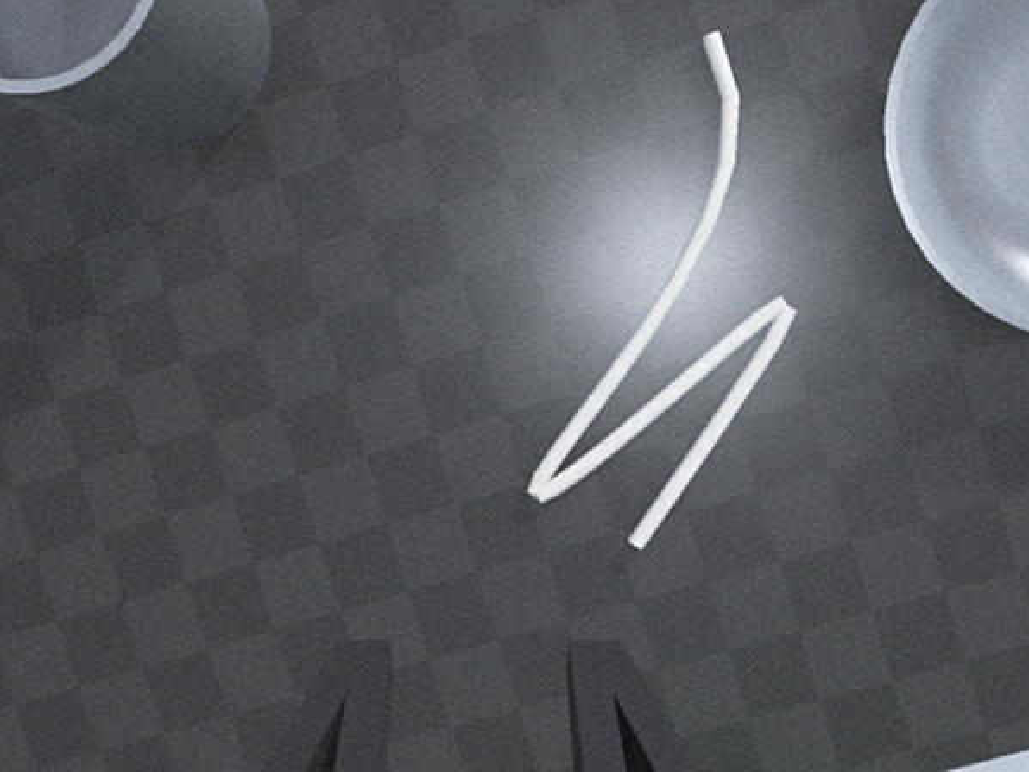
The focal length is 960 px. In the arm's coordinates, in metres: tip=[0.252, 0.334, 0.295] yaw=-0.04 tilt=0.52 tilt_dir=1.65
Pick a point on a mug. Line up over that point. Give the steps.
Mug: at (73, 12)
Spot straight below the gripper: (524, 407)
Gap right in the picture ≈ -0.144 m
Gap up in the picture ≈ 0.126 m
Picture right, in the arm's axes = (cos(yaw), sin(yaw)) = (cos(-0.04), sin(-0.04)) = (0.999, -0.040)
Picture up, in the arm's axes = (-sin(yaw), cos(yaw)) = (0.040, 0.999)
Move = gap right × picture right + gap up × picture up = -0.144 × (0.999, -0.040) + 0.126 × (0.040, 0.999) = (-0.139, 0.132) m
New position = tip + move = (0.252, 0.334) + (-0.139, 0.132) = (0.113, 0.466) m
Distance to move = √((-0.139)² + 0.132²) = 0.192 m
Already lined up (within 0.02 m)? 0.192 ≥ 0.02, so no
